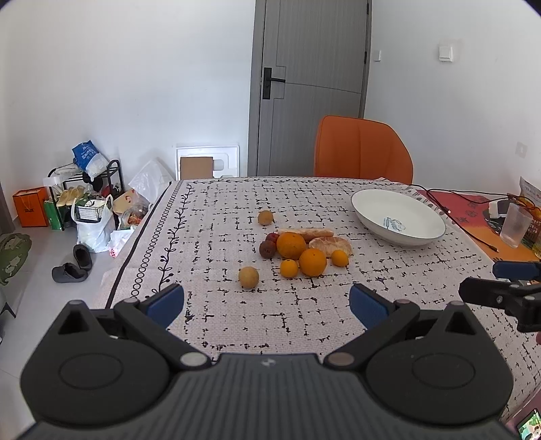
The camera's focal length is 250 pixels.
From the camera's point of view, which is nearer: the spot at pixel <459, 180> or the spot at pixel <162, 88>?
spot at pixel <459, 180>
What's the range from the camera to the spot at pixel <354, 189> in feet?
2.0
Out of the spot at pixel <340, 28> and the spot at pixel <426, 135>, which one is the farther away?
spot at pixel <340, 28>
Estimate how far from the lens the spot at pixel <153, 116> is. I need it in feet.
5.1
What's the distance from my viewpoint to the spot at pixel <106, 110> in feet?
4.7
